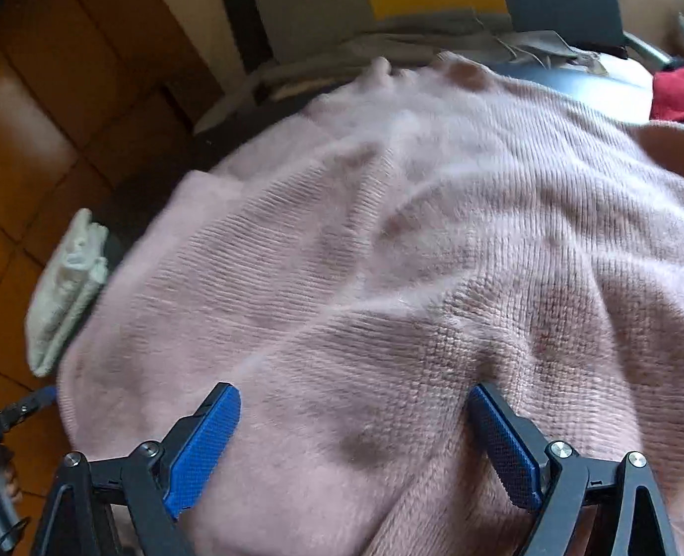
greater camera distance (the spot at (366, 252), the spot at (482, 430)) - the spot at (366, 252)
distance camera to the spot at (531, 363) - 10.8 cm
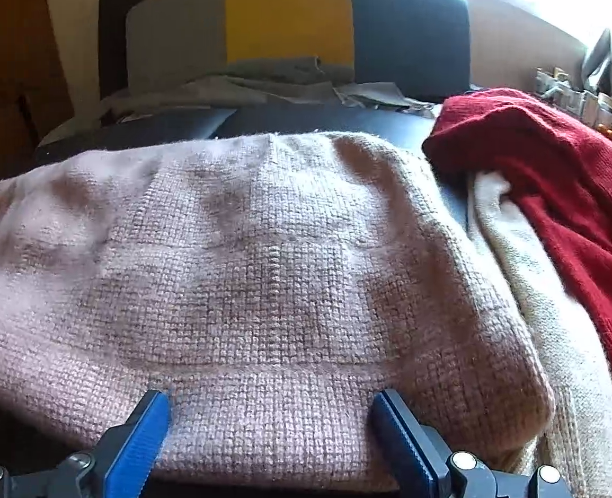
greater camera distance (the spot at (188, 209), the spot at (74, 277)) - the spot at (188, 209)
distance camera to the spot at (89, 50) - 98.1 cm
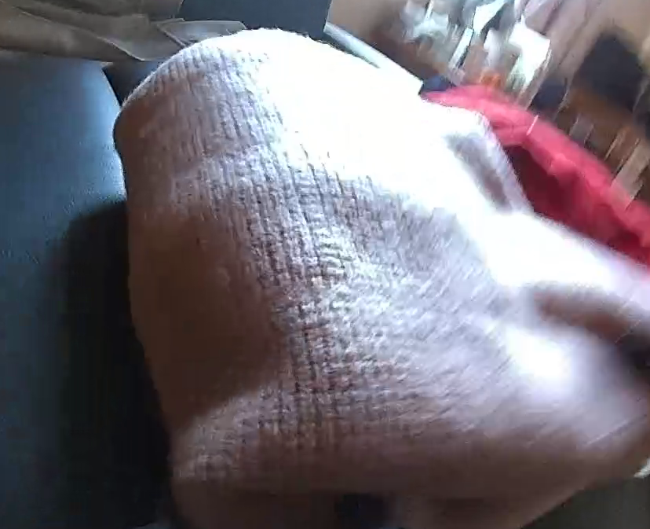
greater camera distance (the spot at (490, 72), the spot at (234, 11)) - the spot at (490, 72)
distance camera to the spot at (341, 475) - 8.0 cm
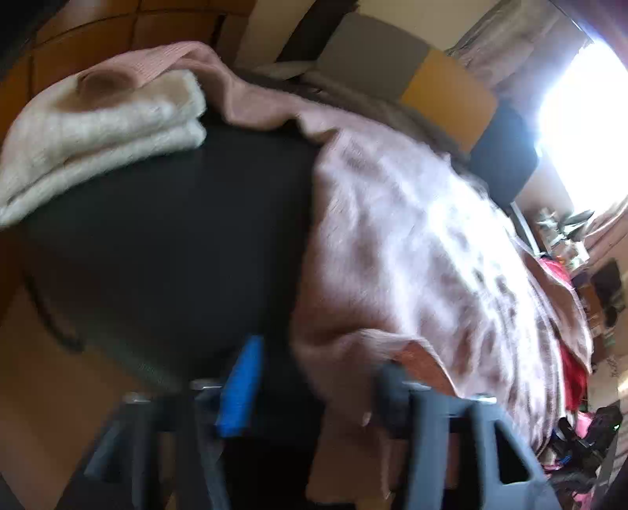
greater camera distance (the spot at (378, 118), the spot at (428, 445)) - the spot at (378, 118)
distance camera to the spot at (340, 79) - 71.8 cm
